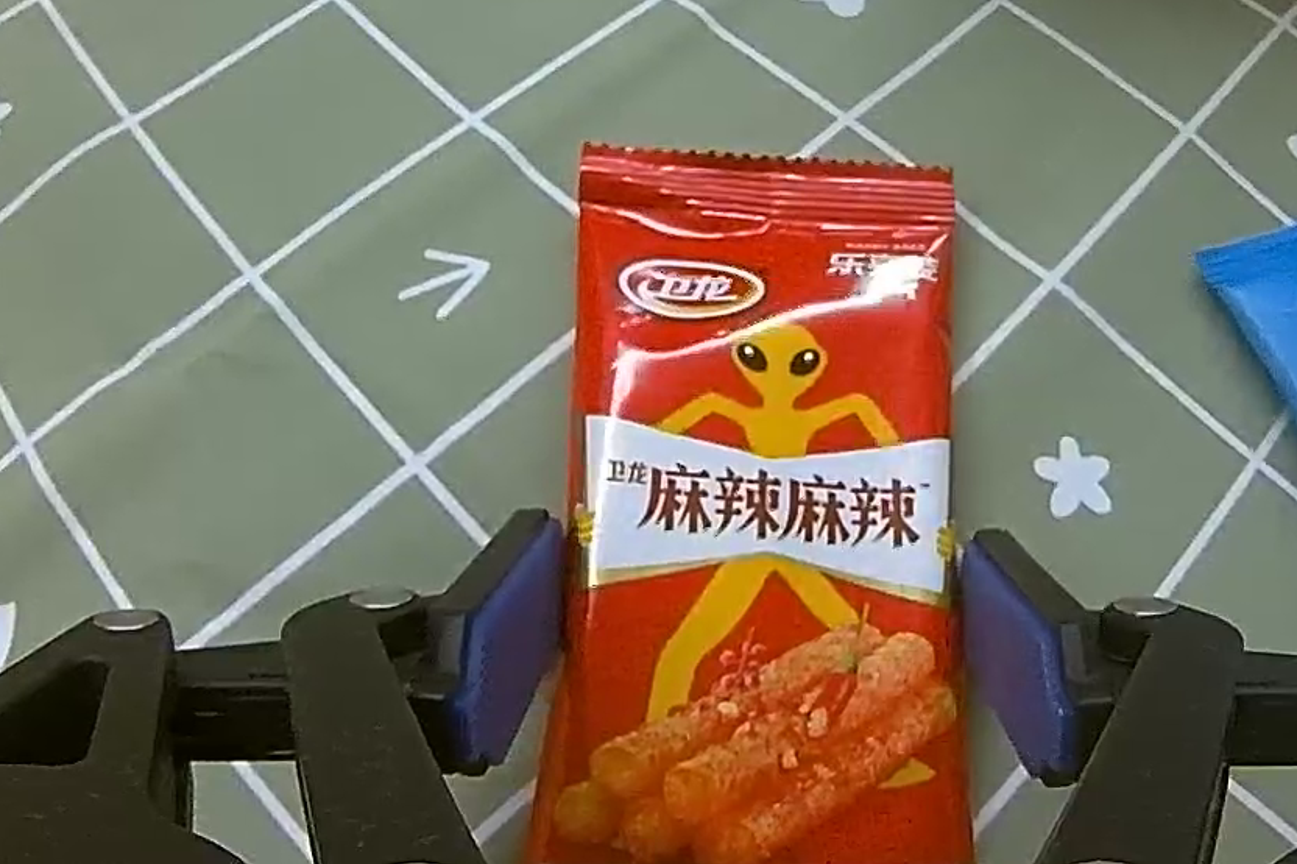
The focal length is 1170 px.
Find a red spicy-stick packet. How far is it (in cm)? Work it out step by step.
Location: (758, 624)
Endpoints: (575, 506), (949, 512)
Size in the image = sqrt((949 - 575)**2 + (512 - 506)**2) = 374 px
Physical size ~ 5.0 cm
Depth = focal length * physical size / size in the image = 1170 * 5.0 / 374 = 15.6 cm
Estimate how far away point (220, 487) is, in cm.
16.3
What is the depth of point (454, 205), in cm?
19.6
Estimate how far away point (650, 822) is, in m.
0.129
